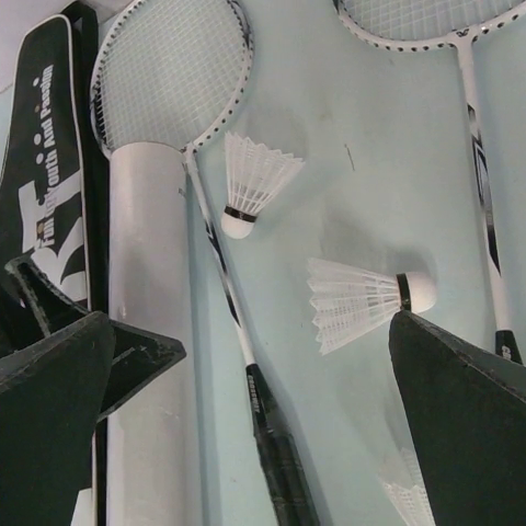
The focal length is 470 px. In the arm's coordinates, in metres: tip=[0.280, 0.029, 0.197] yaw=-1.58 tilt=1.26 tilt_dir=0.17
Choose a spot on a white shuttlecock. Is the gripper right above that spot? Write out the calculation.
White shuttlecock: at (264, 169)
Going straight down, the gripper lands at: (395, 372)
Error right in the image ~ -0.071 m
Error up in the image ~ 0.149 m
Image right, in the arm's axes = (cos(yaw), sin(yaw)) = (cos(-1.58), sin(-1.58)) = (-0.009, -1.000)
Image up, in the arm's axes = (-sin(yaw), cos(yaw)) = (1.000, -0.009)
Move = error right * image right + error up * image up = -0.071 * (-0.009, -1.000) + 0.149 * (1.000, -0.009) = (0.150, 0.070) m
New position = tip + move = (0.280, 0.029) + (0.150, 0.070) = (0.430, 0.099) m
Length of the move = sqrt(0.150**2 + 0.070**2) = 0.166 m
Lined up (within 0.02 m)? 0.166 >= 0.02, so no
